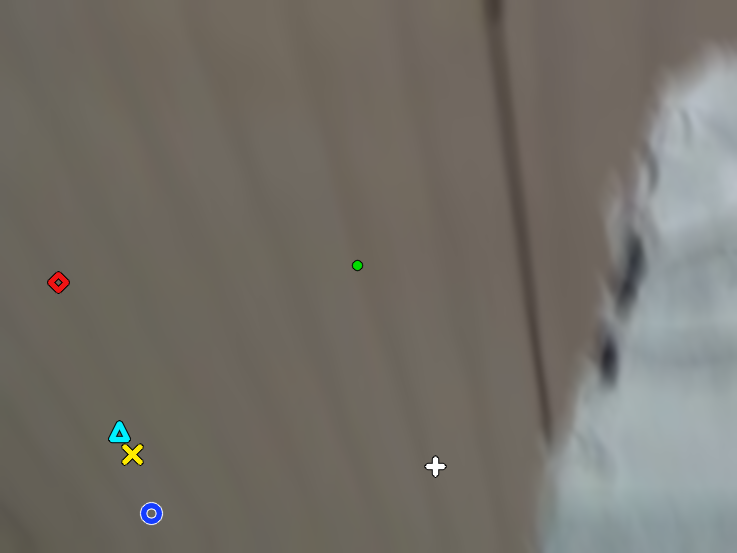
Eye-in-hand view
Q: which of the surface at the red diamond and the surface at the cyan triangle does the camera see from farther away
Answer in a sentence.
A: Of the pair the surface at the red diamond and the surface at the cyan triangle, the one farther out is the surface at the cyan triangle.
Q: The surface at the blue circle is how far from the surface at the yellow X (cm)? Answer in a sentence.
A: The actual distance between the surface at the yellow X and the surface at the blue circle is close to 8 centimeters.
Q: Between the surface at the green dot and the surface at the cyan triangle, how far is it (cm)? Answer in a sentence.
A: The straight-line distance between the surface at the cyan triangle and the surface at the green dot is 27 centimeters.
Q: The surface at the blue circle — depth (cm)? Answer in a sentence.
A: Relative to the camera, the surface at the blue circle sits at a depth of 88 centimeters.
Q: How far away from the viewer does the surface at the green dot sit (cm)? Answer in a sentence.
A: The estimated depth of the surface at the green dot from the camera is 60 centimeters.
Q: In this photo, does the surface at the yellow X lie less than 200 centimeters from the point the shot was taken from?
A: yes
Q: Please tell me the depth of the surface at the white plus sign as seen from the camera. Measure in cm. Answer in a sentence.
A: The surface at the white plus sign lies at roughly 74 centimeters from the camera.
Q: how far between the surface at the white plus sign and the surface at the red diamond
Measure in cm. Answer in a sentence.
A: The segment joining the surface at the white plus sign and the surface at the red diamond has a length of 24 centimeters.
